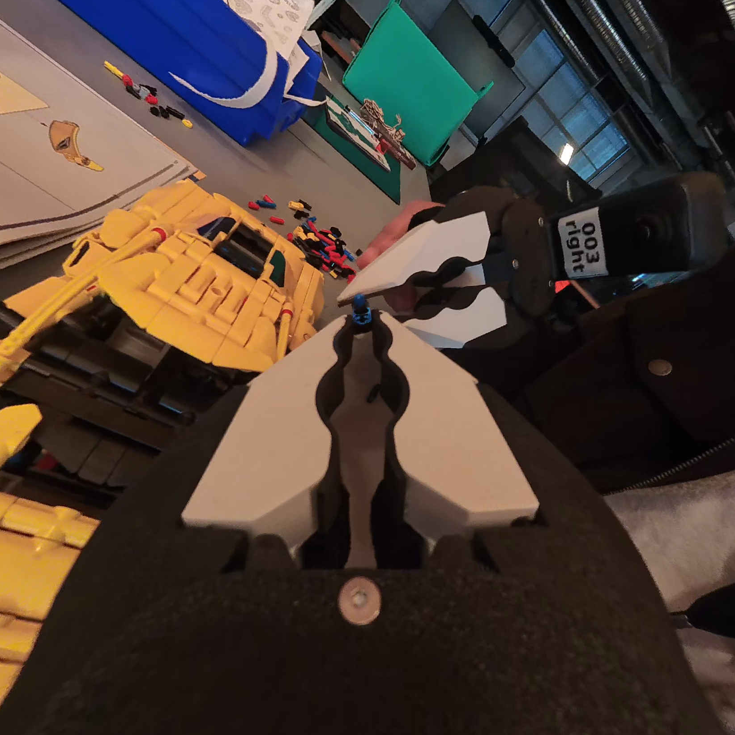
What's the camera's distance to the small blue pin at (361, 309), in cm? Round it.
Somewhere near 14 centimetres.
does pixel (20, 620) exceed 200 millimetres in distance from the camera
No
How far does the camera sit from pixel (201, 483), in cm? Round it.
7 centimetres or so.
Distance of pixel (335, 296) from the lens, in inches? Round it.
The depth is 14 inches.
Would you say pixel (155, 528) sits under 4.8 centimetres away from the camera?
No
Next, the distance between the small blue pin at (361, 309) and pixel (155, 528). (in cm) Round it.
I get 9 centimetres.
